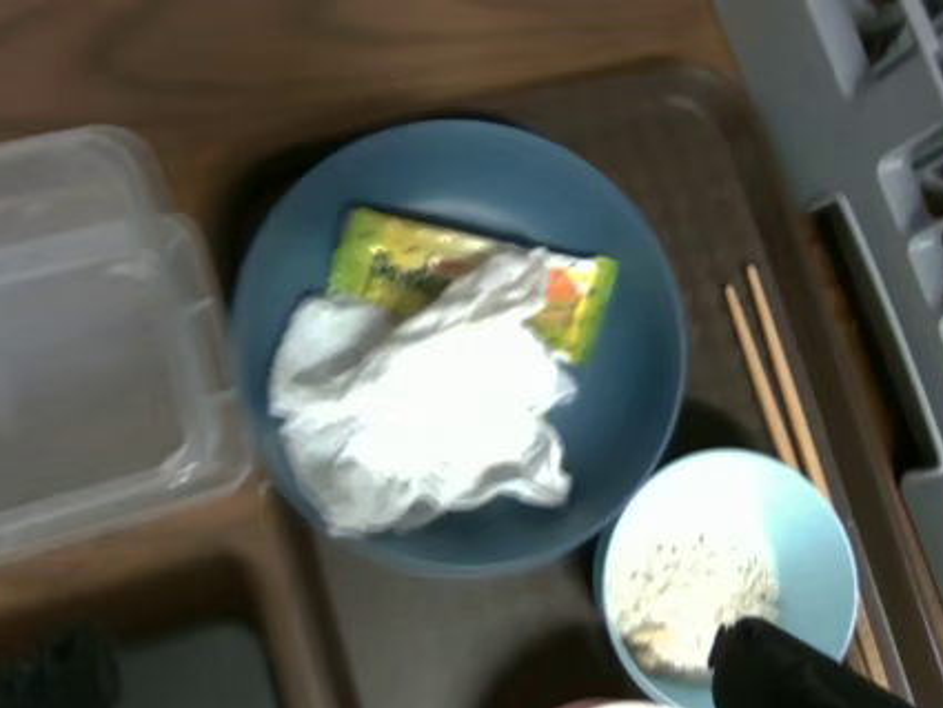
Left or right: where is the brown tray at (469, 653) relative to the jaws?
right
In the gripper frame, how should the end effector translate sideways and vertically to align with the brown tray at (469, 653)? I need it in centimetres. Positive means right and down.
[2.7, 18.9]
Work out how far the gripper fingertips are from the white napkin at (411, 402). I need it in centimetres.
23.2
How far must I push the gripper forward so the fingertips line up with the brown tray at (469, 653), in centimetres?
18.7
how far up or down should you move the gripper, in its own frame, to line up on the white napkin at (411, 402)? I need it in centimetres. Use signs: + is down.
7.1
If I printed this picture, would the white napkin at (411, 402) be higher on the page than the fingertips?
yes
